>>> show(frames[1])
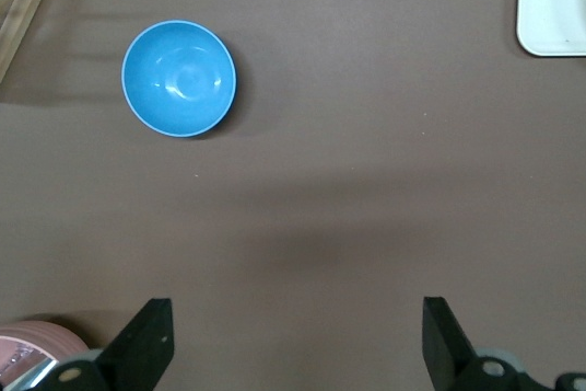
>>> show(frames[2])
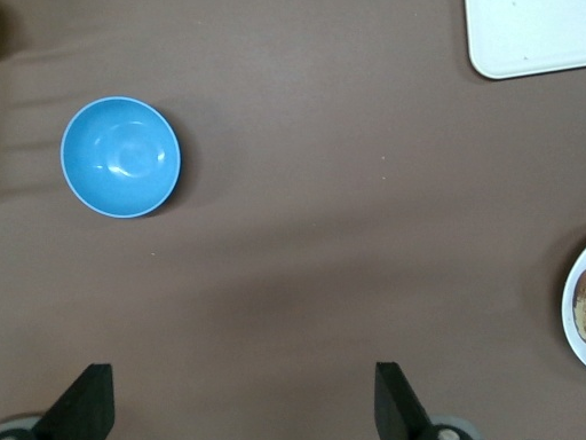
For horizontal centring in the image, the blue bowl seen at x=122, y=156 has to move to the right.
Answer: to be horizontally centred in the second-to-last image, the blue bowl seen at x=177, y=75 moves right.
